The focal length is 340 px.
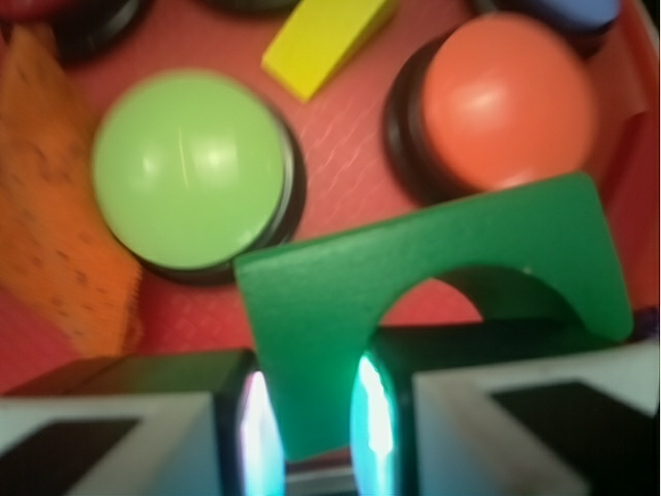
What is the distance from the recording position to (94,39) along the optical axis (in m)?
0.14

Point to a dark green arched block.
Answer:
[435, 278]

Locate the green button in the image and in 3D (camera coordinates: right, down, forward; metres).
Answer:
(188,166), at (-0.043, -0.030, 0.116)

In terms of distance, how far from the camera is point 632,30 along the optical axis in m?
0.17

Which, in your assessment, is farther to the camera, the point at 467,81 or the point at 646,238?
the point at 646,238

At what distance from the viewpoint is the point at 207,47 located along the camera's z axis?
0.15 metres

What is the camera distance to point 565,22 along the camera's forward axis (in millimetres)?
136

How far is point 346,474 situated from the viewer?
142 millimetres

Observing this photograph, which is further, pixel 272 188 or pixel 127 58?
pixel 127 58

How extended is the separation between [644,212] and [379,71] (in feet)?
0.48

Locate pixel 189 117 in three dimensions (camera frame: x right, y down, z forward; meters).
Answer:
(-0.043, -0.047, 0.116)

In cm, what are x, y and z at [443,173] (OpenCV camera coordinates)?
(5.0, -3.1, 13.0)

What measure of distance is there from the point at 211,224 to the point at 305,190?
0.04 metres

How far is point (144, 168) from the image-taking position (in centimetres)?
11.6

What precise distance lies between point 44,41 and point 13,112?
0.03m

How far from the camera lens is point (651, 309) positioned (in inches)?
6.01

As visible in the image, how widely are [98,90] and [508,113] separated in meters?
0.17

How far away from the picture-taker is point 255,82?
152mm
